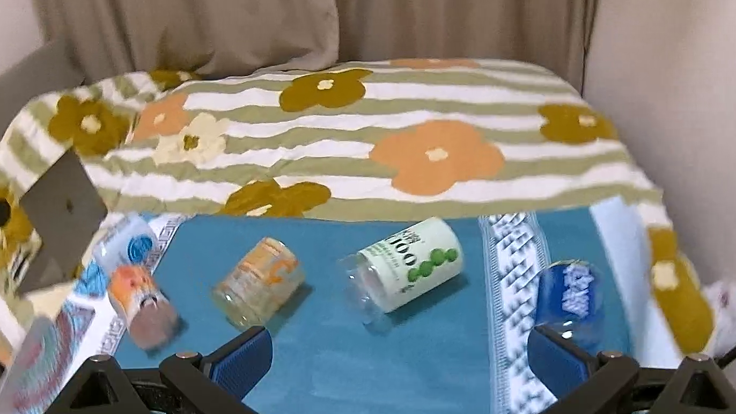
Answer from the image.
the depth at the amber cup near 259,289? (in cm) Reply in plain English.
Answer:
The amber cup near 259,289 is at a depth of 34.2 cm.
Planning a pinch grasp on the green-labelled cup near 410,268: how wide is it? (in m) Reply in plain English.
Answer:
The real width of the green-labelled cup near 410,268 is roughly 0.059 m.
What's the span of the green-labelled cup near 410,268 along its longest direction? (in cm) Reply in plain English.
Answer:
The maximum extent of the green-labelled cup near 410,268 is roughly 12.4 cm.
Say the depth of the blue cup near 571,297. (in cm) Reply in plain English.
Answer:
The blue cup near 571,297 is at a depth of 30.5 cm.
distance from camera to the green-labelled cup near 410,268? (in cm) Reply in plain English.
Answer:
The z-distance from the camera to the green-labelled cup near 410,268 is 34.7 cm.
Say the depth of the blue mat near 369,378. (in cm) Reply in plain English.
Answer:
In camera coordinates, the blue mat near 369,378 has a depth of 33.1 cm.
